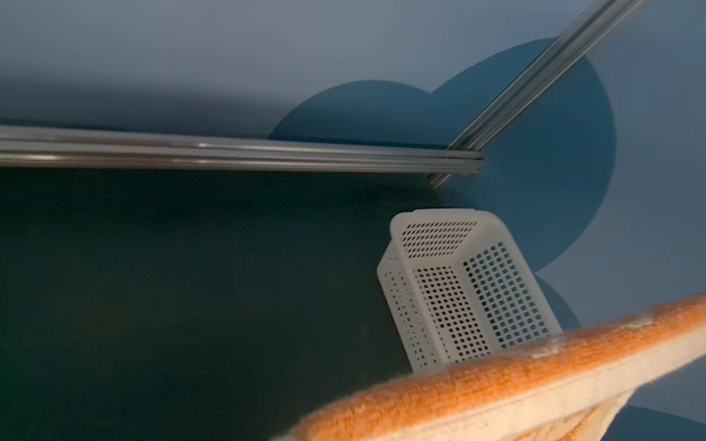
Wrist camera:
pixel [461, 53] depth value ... 65.9 cm
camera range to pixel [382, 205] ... 77.3 cm
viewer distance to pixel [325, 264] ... 64.9 cm
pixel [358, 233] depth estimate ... 71.2 cm
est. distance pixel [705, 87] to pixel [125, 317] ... 76.7 cm
